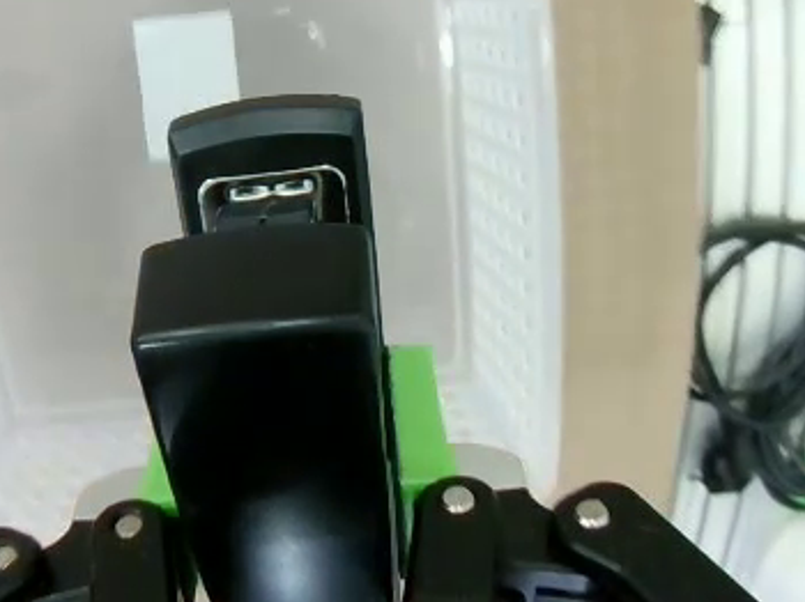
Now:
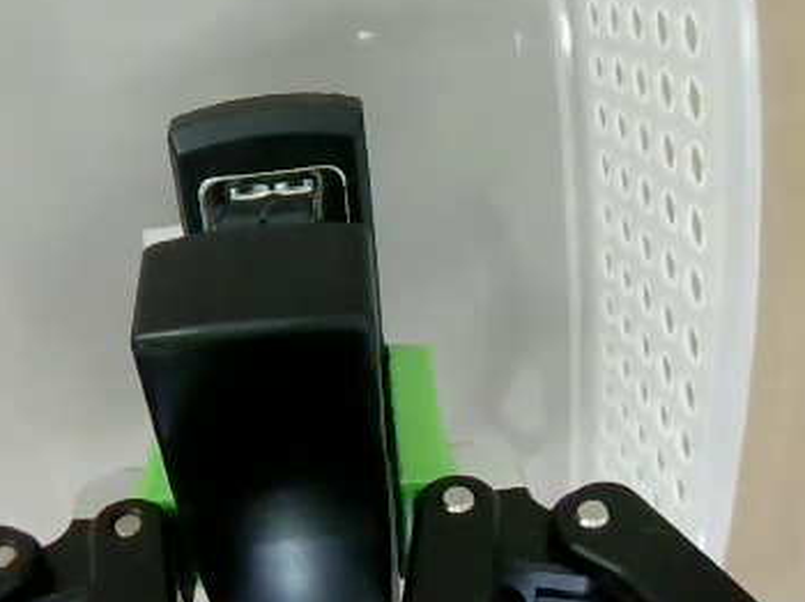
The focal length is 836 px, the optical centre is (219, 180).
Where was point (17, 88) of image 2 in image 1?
out of view
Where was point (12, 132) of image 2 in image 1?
out of view
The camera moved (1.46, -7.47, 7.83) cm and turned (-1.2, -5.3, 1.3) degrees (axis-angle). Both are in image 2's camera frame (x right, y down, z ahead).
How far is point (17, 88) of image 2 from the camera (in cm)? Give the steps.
Same point in image 1: out of view, so can't triangulate
Depth: about 20.8 cm
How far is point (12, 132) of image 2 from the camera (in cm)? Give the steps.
Same point in image 1: out of view, so can't triangulate
Depth: about 21.1 cm
